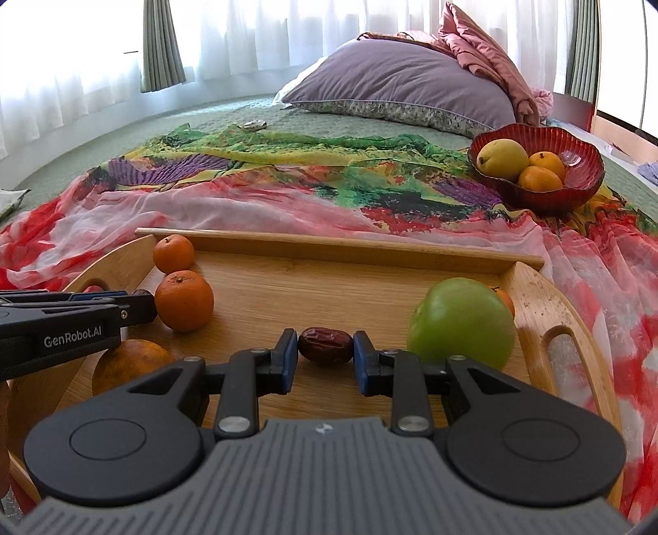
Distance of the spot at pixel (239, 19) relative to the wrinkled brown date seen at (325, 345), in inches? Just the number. 65.4
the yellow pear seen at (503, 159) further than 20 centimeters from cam yep
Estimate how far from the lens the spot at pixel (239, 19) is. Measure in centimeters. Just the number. 114.2
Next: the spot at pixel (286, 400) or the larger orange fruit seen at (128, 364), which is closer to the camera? larger orange fruit seen at (128, 364)
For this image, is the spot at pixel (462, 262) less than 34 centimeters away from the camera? yep
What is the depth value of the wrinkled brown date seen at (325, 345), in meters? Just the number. 0.142
